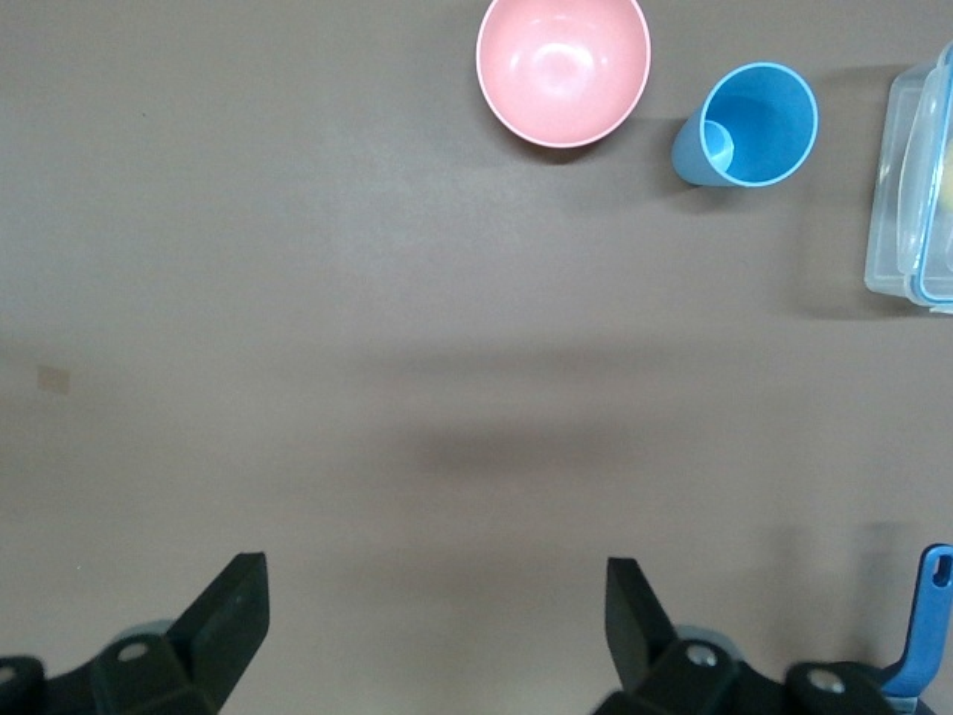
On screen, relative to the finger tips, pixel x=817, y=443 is higher.
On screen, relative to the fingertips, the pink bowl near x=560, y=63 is higher.
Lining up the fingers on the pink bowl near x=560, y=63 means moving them 8.1 centimetres to the right and 26.9 centimetres up.
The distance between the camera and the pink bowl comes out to 47.8 centimetres.
